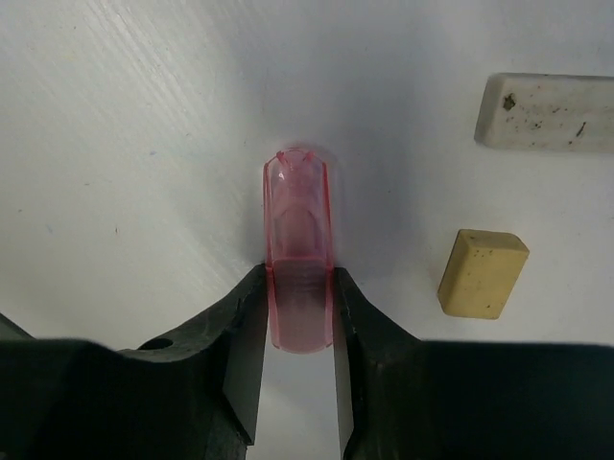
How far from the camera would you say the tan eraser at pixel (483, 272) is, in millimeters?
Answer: 134 mm from the camera.
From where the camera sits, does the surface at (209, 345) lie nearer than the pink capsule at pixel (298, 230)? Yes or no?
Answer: yes
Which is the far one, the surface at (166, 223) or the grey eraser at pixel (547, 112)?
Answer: the surface at (166, 223)
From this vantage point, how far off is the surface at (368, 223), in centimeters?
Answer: 13.6 cm from the camera.
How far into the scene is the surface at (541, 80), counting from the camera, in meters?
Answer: The surface at (541, 80) sits about 0.103 m away.
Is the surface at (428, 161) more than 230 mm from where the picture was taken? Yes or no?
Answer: no
